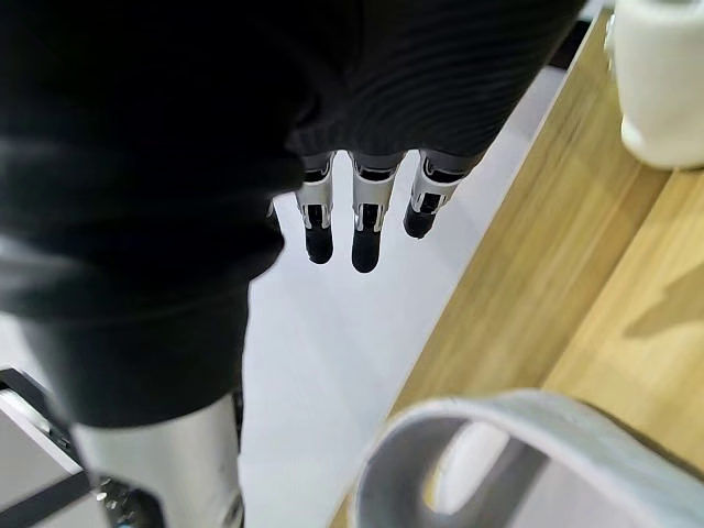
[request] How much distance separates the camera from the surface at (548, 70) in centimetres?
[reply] roughly 23.5 cm
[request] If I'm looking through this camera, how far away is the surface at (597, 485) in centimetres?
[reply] roughly 8.9 cm
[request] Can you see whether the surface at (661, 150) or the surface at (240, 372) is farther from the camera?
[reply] the surface at (661, 150)
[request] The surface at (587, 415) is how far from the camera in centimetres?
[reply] roughly 11.8 cm
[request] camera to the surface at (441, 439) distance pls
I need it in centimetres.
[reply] roughly 16.6 cm
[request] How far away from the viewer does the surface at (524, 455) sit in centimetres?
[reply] roughly 14.8 cm
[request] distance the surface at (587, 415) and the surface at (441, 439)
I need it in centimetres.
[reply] roughly 6.9 cm
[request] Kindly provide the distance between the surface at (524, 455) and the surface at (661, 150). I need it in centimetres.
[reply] roughly 14.4 cm
